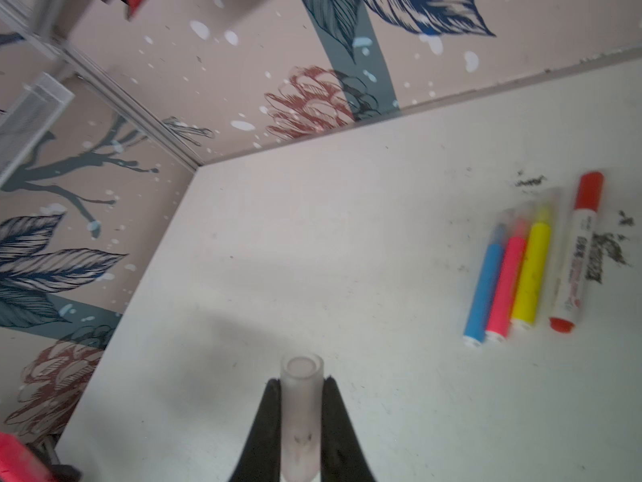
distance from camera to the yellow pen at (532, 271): 262 mm.
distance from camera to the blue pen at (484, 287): 277 mm.
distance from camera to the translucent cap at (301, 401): 89 mm.
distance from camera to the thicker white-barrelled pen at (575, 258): 249 mm.
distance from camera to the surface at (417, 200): 369 mm.
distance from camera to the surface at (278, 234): 478 mm.
